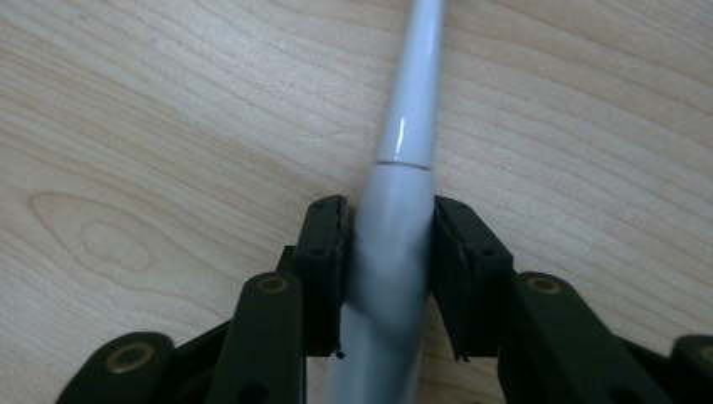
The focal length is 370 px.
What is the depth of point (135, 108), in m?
0.114
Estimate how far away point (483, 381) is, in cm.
11.2
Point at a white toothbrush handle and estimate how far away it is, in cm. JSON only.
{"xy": [392, 244], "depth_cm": 8.4}
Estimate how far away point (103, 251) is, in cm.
11.6
